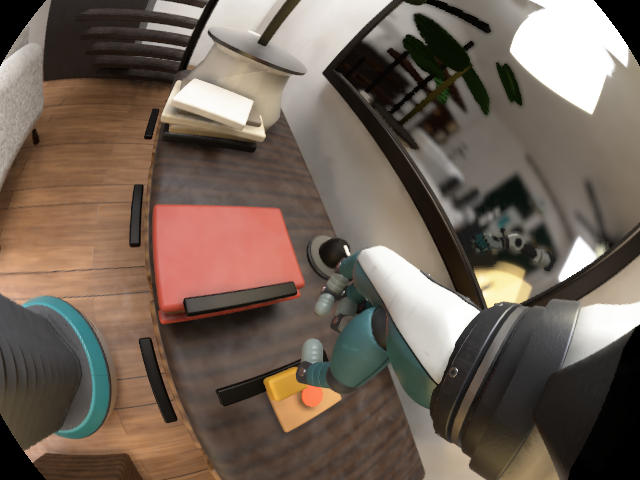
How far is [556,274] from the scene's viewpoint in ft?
0.939

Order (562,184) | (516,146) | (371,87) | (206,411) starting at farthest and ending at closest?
(371,87) > (516,146) > (562,184) > (206,411)

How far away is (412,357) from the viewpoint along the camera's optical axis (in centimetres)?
6.5

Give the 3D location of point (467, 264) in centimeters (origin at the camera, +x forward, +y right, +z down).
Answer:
(47.2, 37.8, 6.3)

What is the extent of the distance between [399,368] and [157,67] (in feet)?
7.649

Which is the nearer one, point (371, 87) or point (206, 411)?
point (206, 411)

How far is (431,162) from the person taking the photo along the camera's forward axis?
0.524 metres

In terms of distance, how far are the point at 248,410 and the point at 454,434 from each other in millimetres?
346

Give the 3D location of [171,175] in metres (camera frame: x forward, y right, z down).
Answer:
(0.373, -0.311, -0.135)

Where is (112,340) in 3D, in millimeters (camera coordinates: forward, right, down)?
(581, -913, 442)

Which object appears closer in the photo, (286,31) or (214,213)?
(214,213)

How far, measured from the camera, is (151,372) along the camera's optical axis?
0.276 meters

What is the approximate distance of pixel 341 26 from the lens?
0.754m

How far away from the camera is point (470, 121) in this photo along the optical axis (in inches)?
16.64

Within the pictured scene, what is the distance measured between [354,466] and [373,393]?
188mm

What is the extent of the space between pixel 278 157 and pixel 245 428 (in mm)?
663

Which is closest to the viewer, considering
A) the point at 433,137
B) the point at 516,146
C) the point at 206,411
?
the point at 206,411

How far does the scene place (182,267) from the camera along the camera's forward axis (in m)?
0.233

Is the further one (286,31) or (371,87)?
(286,31)

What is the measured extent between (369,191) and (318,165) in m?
0.301

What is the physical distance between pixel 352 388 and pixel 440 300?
7.1 cm

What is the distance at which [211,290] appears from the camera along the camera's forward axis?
244 millimetres

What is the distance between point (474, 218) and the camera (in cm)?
45.0
